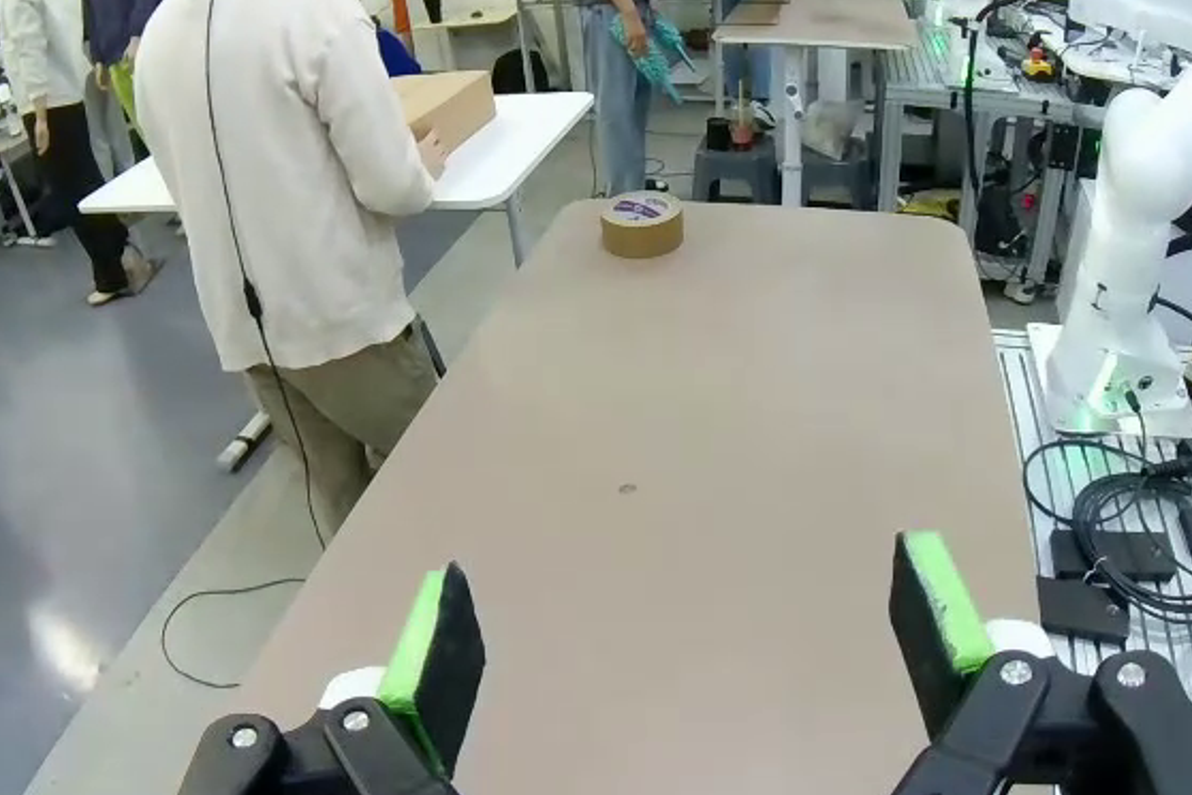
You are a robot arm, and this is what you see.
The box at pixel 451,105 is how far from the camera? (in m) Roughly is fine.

Maybe 1.41 m.

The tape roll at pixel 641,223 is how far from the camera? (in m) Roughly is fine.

Maybe 0.99 m.

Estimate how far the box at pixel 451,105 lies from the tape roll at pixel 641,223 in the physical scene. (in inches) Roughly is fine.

The distance is about 24 in.

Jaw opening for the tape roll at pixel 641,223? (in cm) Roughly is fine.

Just about 10 cm.

